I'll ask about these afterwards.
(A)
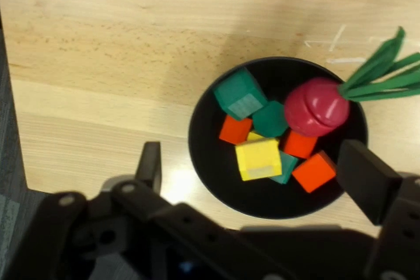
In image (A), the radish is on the right.
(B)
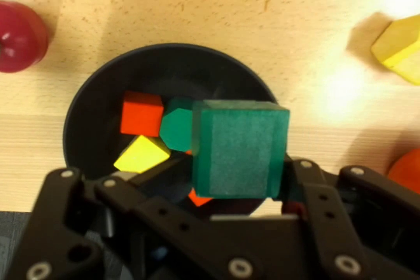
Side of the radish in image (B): left.
